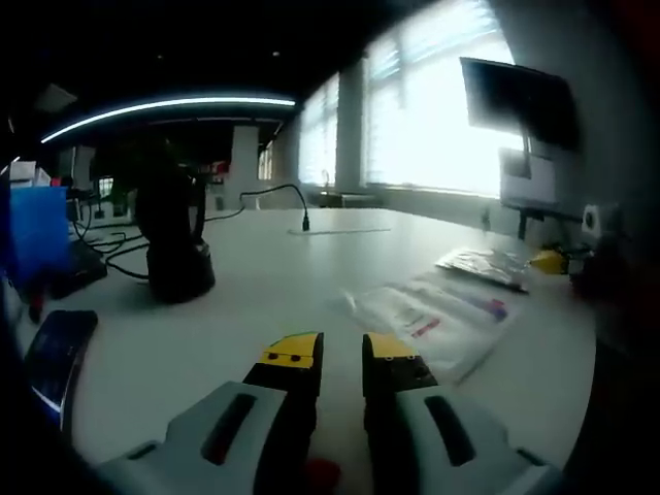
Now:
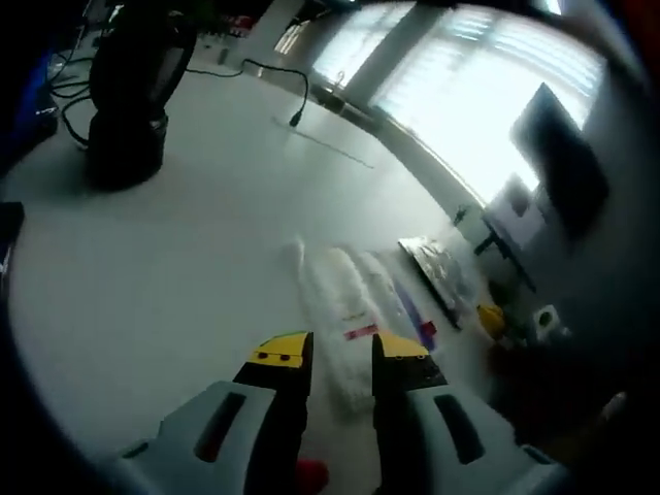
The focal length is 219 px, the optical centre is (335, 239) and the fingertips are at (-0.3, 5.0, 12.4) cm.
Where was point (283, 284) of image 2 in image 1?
[340, 322]
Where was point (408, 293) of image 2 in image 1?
[461, 290]
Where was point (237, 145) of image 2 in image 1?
[269, 257]
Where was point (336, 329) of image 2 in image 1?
[401, 333]
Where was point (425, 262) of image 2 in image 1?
[466, 264]
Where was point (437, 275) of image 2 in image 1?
[483, 267]
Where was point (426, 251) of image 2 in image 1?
[463, 257]
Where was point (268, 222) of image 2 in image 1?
[316, 292]
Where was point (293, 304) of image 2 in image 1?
[355, 329]
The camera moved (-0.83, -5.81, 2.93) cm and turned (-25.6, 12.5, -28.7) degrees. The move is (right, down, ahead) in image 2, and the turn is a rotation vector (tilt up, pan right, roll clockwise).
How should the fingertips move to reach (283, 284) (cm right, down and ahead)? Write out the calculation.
In image 1: (340, 322)
Lens distortion: small
Without the rotation = (340, 322) rotated by (25.6, -12.5, 28.7) degrees = (278, 206)
Disparity in y = 206 - 284 = -78 px
Pixels from centre = 206 - 239 = -33 px
Depth = (focal length · move down - pixels from centre · move ahead) / disparity = (219 · (-5.81) - (-33) · 2.93) / (-78) = (-1272.39 - (-96.69)) / (-78) = -1175.7 / (-78) = 15.1 cm
Right of the camera ≈ -3.8 cm
Down from the camera ≈ 3.2 cm
Offset = (right, down, depth) - fingertips = (-3.8, 3.2, 15.1) - (-0.3, 5.0, 12.4) = (-3.5, -1.8, 2.7) cm
Is that point where the fingertips would close? no
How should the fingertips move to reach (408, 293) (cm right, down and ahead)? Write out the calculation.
In image 1: (461, 290)
Lens distortion: too large to triangulate
Depth by eye ≈ 24.3 cm
Right of the camera ≈ 8.6 cm
Down from the camera ≈ 6.4 cm
Offset = (right, down, depth) - fingertips = (8.6, 6.4, 24.3) - (-0.3, 5.0, 12.4) = (8.9, 1.4, 11.9) cm
Is that point where the fingertips would close? no
